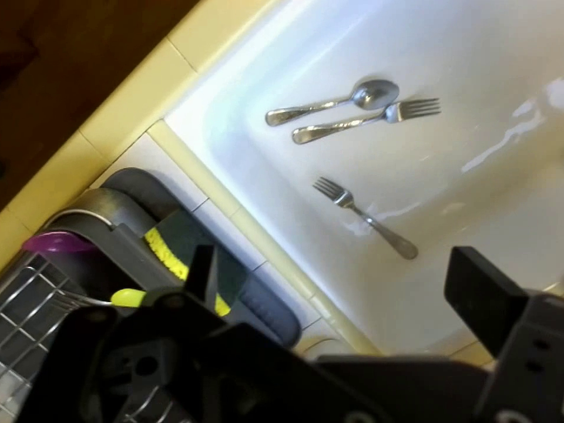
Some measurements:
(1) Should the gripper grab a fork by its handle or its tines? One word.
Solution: Handle
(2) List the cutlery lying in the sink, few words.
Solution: Two forks and a spoon
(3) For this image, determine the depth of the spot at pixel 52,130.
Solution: I'd estimate 143.6 centimetres.
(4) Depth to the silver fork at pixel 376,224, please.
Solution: I'd estimate 70.7 centimetres.
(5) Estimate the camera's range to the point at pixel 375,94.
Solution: I'd estimate 62.5 centimetres.
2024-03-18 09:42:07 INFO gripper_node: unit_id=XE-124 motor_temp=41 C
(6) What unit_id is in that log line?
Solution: The unit_id is XE-124.
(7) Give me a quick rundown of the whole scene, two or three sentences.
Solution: The camera looks down past a dark gripper into a white sink with a few pieces of metal cutlery in it. Yellow and white tiles border the sink, and beside it are a sponge on a dark holder and part of a wire rack.
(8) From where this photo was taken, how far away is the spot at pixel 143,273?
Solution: Its depth is about 40.1 centimetres.
